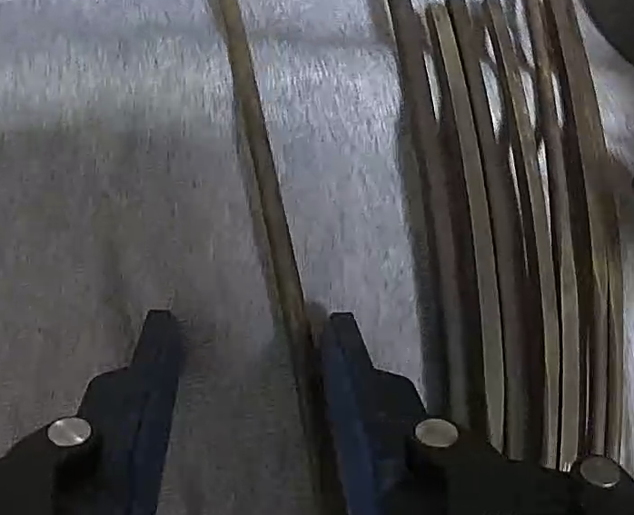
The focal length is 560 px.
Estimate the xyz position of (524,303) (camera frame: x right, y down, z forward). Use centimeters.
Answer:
(5.6, 1.4, 14.4)

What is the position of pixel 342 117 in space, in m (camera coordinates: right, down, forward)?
(0.008, -0.038, 0.150)

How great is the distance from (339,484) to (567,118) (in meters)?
0.131

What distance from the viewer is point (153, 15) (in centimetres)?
14.8

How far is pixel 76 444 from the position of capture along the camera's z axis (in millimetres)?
74

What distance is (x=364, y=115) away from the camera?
0.499 ft

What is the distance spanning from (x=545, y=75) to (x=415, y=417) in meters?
0.129

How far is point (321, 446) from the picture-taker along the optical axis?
0.408 feet

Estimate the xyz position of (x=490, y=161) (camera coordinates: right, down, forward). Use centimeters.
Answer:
(5.0, -2.6, 15.2)

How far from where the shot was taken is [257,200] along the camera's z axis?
138 mm

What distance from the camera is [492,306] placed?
0.455 feet

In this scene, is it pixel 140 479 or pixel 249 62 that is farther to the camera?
pixel 249 62

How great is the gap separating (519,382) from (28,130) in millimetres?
144

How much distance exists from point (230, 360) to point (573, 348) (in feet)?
0.301

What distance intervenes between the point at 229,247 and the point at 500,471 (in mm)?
83

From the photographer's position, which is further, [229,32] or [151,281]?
[229,32]

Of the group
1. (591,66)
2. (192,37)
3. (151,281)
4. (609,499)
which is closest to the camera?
(609,499)

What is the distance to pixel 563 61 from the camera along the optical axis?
0.567ft

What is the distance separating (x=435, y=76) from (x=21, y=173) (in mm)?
122

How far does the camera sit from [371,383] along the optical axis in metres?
0.098

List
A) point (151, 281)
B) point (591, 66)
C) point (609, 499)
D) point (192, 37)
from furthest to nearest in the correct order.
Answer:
point (591, 66) → point (192, 37) → point (151, 281) → point (609, 499)

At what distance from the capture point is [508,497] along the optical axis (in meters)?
0.071
